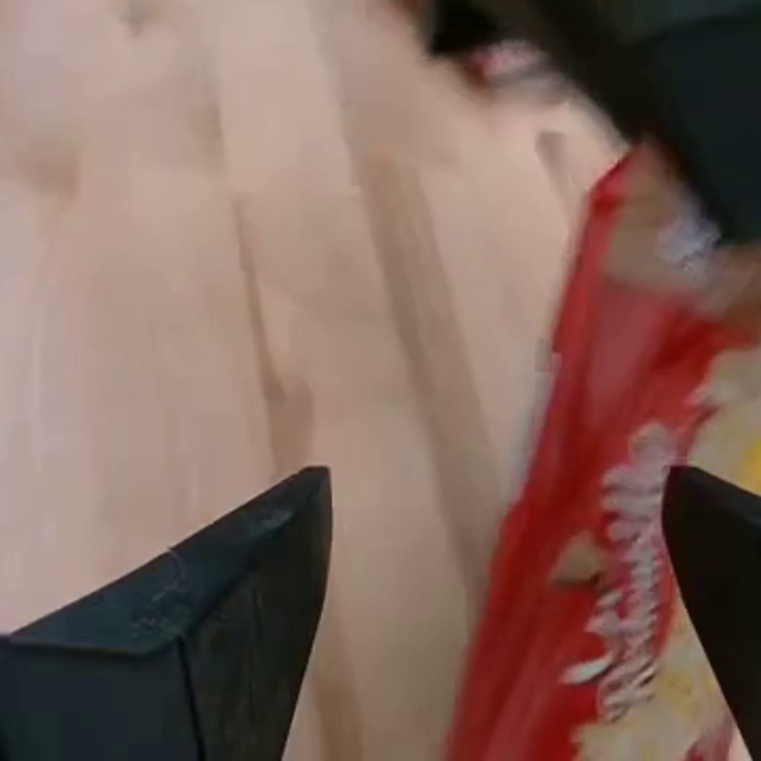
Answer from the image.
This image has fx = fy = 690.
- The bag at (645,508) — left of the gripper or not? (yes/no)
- No
